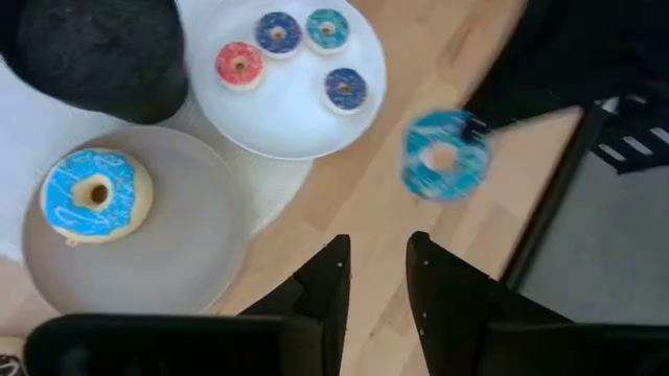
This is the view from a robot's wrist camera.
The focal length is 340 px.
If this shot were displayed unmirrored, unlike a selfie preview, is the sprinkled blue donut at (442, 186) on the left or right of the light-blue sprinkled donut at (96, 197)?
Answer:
Right
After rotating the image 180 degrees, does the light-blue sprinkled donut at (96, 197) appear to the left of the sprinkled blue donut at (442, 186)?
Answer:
No
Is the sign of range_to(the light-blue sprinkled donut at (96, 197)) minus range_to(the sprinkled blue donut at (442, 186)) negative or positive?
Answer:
Positive
